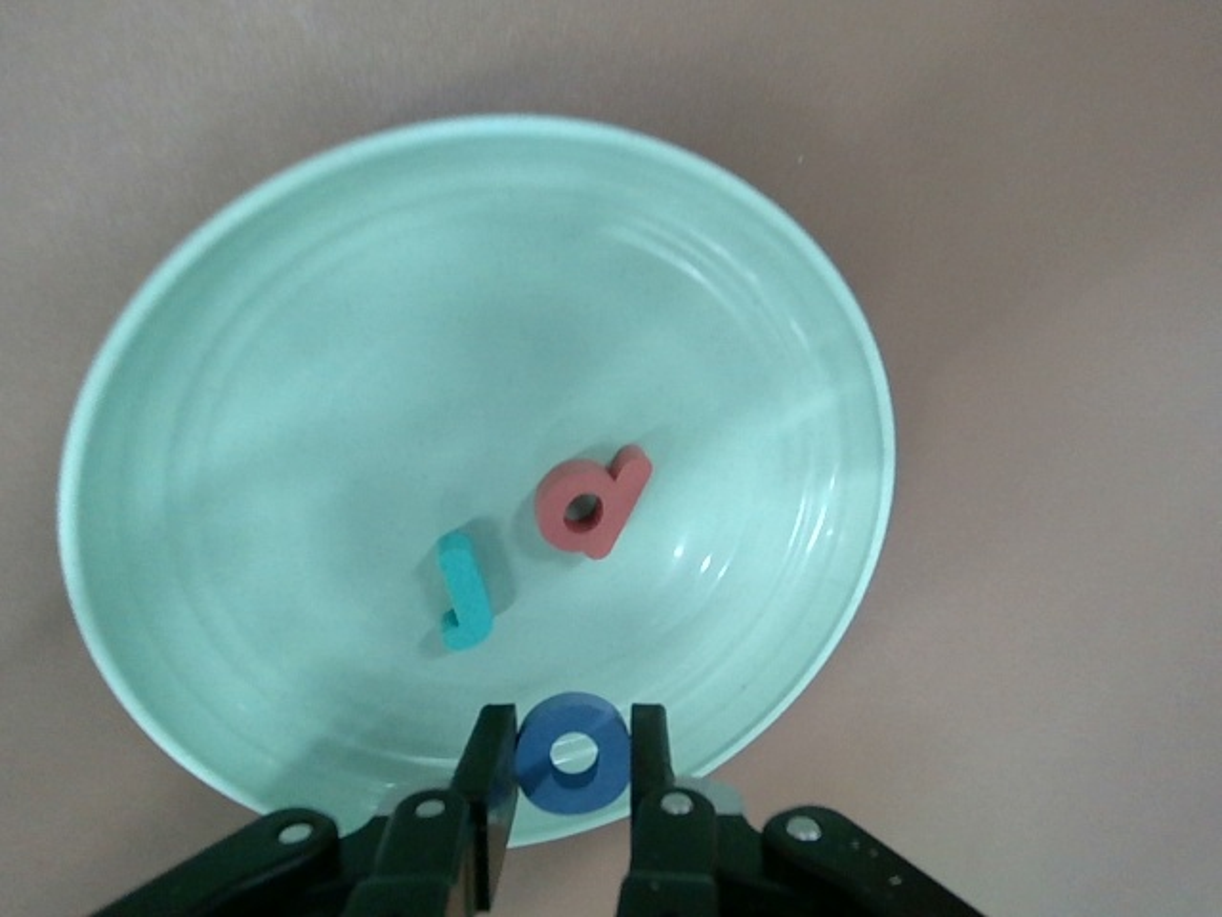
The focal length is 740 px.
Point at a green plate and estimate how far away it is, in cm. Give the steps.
Pixel: (230, 344)
Edges: (60, 528), (888, 398)
Size in pixels = √((888 - 60)² + (528 - 398)²) = 838 px
Actual size ≈ 18.8 cm
Distance from the camera = focal length · actual size / size in pixels = 740 · 18.8 / 838 = 16.6 cm
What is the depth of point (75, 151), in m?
0.147
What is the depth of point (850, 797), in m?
0.293
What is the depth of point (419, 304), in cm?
17.0
